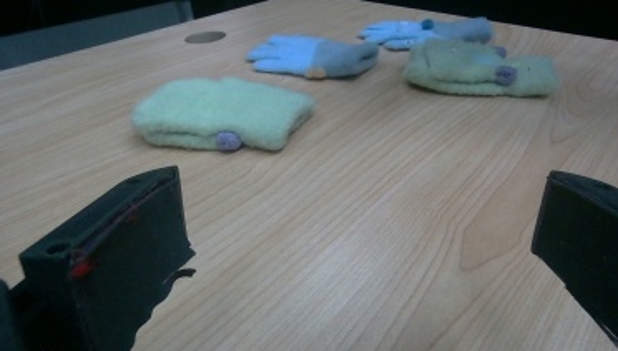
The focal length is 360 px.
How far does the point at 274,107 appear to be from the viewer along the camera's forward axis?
24.1cm

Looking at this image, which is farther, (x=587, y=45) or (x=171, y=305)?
(x=587, y=45)

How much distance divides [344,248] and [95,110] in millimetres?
245

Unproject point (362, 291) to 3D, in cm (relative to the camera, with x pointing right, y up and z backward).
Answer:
(2.2, -4.7, -14.6)

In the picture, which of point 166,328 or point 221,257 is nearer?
point 166,328

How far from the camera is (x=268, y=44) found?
1.237 ft

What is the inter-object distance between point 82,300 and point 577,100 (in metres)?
0.326

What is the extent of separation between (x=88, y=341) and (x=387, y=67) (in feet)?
1.043

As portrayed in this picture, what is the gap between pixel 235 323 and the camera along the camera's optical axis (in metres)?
0.140

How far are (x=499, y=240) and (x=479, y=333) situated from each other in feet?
0.167

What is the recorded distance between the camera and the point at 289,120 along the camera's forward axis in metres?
0.234

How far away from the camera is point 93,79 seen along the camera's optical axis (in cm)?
35.1

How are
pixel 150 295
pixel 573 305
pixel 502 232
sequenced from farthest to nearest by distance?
1. pixel 502 232
2. pixel 573 305
3. pixel 150 295

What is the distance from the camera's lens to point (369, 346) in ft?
0.421

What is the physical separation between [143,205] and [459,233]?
14.1 cm

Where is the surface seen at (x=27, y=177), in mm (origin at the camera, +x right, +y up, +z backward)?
(-172, -1, -226)

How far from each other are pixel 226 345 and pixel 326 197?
0.290 ft

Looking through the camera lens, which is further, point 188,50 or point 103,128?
point 188,50

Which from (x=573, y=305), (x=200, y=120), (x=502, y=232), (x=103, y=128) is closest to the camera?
(x=573, y=305)

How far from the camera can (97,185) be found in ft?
0.707

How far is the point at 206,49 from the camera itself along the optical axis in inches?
15.79

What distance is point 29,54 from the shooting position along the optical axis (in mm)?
1313

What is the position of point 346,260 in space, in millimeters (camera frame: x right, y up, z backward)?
(17, -38, -160)
